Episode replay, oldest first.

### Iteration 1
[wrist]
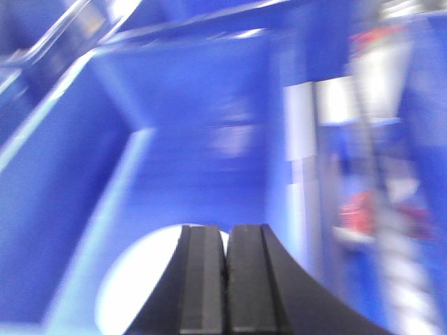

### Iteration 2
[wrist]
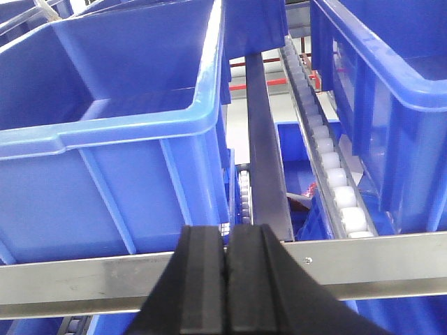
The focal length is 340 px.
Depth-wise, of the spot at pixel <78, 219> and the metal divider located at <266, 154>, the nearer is the spot at pixel <78, 219>.
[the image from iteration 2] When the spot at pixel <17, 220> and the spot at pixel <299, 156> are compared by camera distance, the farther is the spot at pixel <299, 156>.
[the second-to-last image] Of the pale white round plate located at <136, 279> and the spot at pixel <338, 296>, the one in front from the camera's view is the spot at pixel <338, 296>.
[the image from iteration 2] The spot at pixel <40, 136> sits 0.264m from the camera.
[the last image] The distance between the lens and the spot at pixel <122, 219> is 0.334m.
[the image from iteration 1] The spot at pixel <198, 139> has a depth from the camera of 0.644m.
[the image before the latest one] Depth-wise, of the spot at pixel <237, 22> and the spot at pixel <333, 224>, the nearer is the spot at pixel <333, 224>.
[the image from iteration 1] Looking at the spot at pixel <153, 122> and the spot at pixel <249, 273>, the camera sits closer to the spot at pixel <249, 273>.
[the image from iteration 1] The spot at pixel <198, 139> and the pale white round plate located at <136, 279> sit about 0.287m from each other.
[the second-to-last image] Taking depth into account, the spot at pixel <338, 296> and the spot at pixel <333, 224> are 0.110m apart.
